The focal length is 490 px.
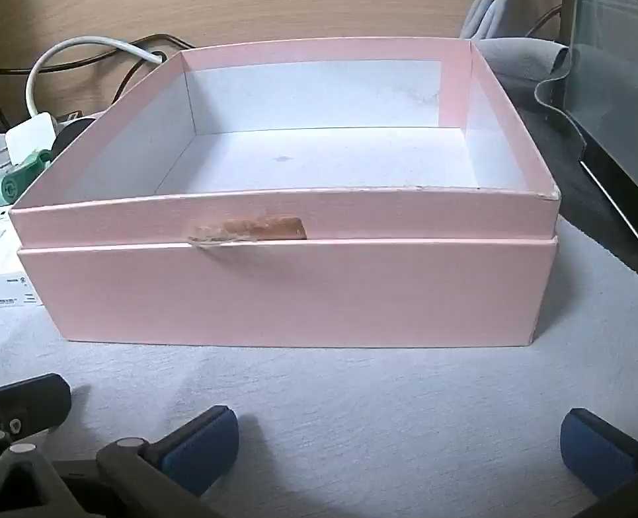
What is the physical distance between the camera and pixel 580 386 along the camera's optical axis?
153mm

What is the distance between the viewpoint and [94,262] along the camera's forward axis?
0.560 ft

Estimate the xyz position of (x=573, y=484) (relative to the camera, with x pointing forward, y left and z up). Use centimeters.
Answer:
(12.4, -7.5, -6.9)

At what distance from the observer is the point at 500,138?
0.692 ft

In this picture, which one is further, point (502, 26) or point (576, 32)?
point (502, 26)

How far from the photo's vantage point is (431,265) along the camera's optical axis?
0.511 feet

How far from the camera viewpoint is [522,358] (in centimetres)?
16.9

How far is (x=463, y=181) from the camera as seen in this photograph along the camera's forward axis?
0.273m

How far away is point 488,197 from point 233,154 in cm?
21.3

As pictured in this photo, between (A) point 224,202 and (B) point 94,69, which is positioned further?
(B) point 94,69

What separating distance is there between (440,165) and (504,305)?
14.4cm

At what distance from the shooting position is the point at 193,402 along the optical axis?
0.170m

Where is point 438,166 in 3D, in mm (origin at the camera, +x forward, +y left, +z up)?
(287, -70, 56)

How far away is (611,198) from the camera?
0.762ft

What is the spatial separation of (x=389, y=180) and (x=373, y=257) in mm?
133

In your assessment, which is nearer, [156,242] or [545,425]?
[545,425]

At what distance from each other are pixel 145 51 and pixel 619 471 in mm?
456
